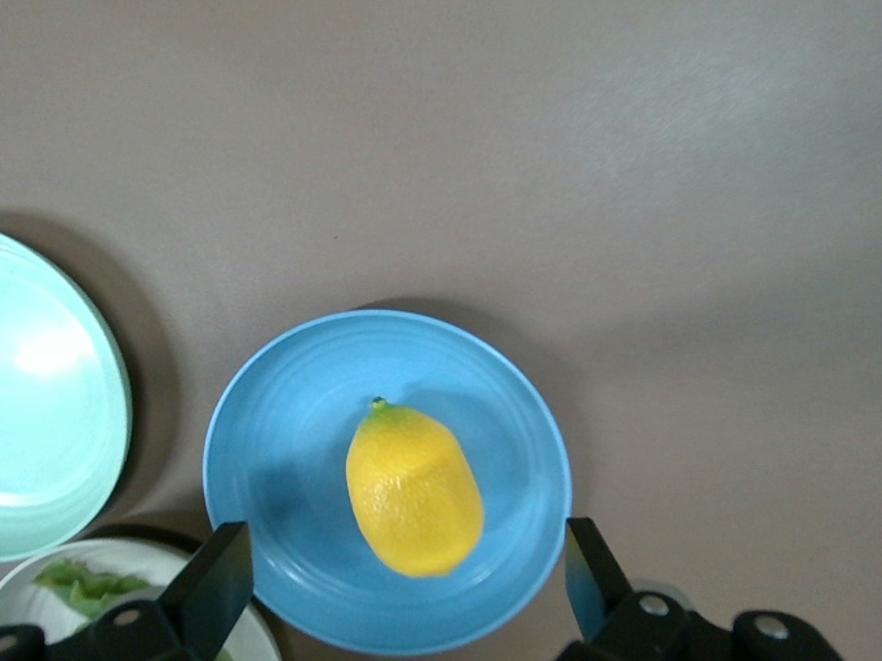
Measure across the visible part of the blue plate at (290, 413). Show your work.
Real size ≈ 19.2 cm
Edge pixels: (295, 328), (484, 634)
Apparent size = √((484 - 295)² + (634 - 328)²) = 360 px
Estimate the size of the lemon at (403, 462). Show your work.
Real size ≈ 8.6 cm
Edge pixels: (382, 398), (440, 574)
Apparent size = √((440 - 382)² + (574 - 398)²) = 185 px
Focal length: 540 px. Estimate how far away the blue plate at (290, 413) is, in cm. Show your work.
Depth = focal length × real size / apparent size = 540 × 19.2 / 360 = 28.8 cm
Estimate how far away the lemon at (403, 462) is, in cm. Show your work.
Depth = focal length × real size / apparent size = 540 × 8.6 / 185 = 25.1 cm
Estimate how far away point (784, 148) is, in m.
0.252
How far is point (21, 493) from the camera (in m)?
0.307
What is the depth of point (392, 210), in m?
0.272
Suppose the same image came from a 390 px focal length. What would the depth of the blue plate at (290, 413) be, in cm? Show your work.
Depth = focal length × real size / apparent size = 390 × 19.2 / 360 = 20.8 cm
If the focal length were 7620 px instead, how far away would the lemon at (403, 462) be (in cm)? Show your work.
Depth = focal length × real size / apparent size = 7620 × 8.6 / 185 = 354.2 cm
